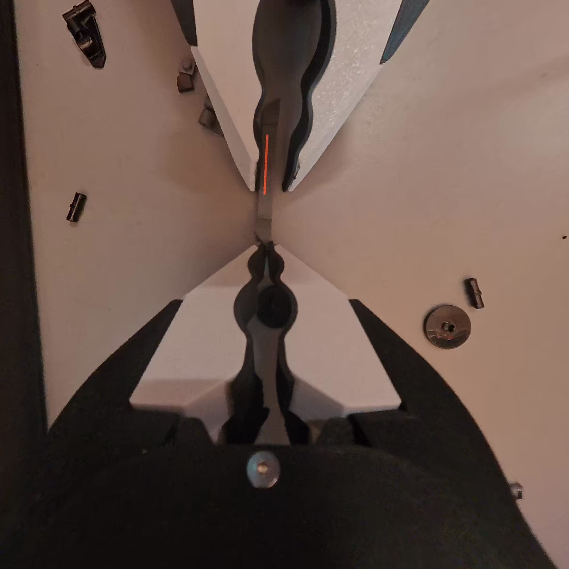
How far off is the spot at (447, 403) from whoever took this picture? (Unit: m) About 0.069 meters from the camera.
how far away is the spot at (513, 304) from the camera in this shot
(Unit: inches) I'd estimate 6.4 inches.
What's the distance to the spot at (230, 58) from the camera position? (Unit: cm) 9.1 centimeters from the camera.
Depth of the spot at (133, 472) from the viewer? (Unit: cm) Around 4.8 centimeters.
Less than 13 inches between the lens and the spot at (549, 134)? yes
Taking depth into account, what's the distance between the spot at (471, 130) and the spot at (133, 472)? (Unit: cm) approx 19.7 centimeters
